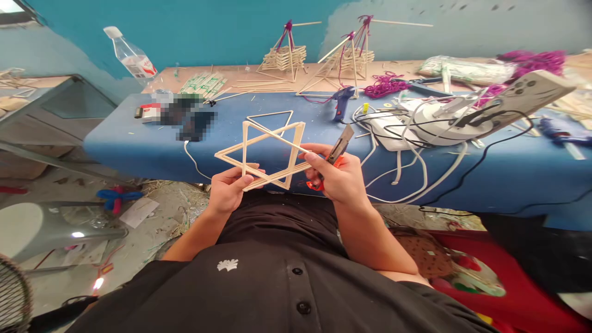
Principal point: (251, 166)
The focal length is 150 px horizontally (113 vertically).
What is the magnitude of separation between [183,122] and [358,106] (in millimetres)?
544

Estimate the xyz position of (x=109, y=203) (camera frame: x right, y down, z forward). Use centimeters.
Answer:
(-115.7, 40.4, 120.7)

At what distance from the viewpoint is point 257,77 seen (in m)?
0.594

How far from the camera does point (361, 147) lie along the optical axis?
15.01 inches

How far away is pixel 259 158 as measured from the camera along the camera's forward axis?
15.76 inches

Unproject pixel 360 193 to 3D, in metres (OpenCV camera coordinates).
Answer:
(0.157, 0.054, 0.217)

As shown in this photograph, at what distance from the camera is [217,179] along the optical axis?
0.923 ft

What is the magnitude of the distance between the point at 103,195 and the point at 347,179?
1628 mm

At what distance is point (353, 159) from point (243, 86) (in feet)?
1.775

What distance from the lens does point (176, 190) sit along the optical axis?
1272 mm

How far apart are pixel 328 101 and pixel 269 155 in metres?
0.320

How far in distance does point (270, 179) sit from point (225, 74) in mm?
660

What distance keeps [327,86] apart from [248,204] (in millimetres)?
632

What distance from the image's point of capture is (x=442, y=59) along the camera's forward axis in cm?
51.4

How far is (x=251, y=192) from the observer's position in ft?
2.018

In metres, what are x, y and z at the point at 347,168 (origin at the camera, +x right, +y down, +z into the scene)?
(0.139, 0.005, 0.220)

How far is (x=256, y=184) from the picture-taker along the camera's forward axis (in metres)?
0.257

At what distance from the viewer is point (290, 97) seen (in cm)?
50.3
